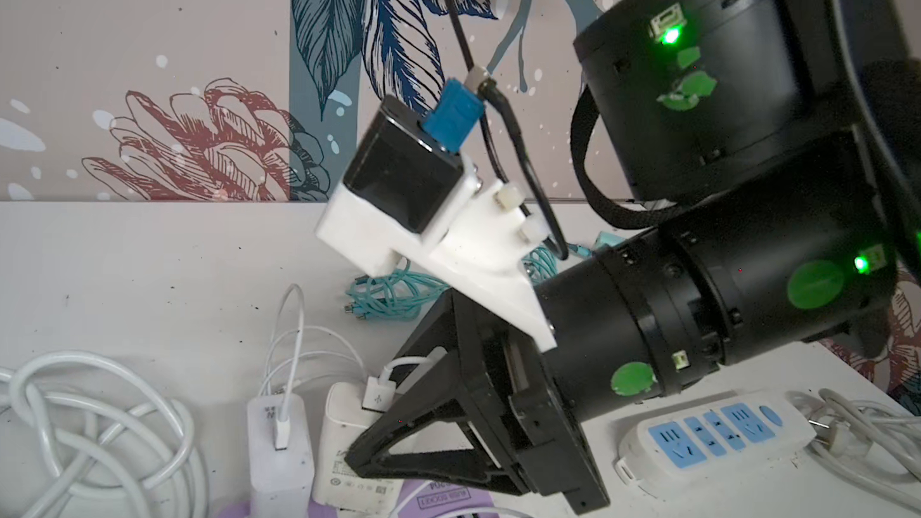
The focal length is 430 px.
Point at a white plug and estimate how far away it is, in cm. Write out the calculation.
Position in the image: (282, 468)
Edge pixels: (250, 469), (314, 467)
Span in pixels = √((314 − 250)² + (469 − 467)²) = 64 px
True span ≈ 2.8 cm
Distance = focal length × true span ÷ span in pixels = 430 × 2.8 ÷ 64 = 18.8 cm
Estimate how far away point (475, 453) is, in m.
0.187
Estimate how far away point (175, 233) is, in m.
0.438
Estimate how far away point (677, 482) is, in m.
0.314
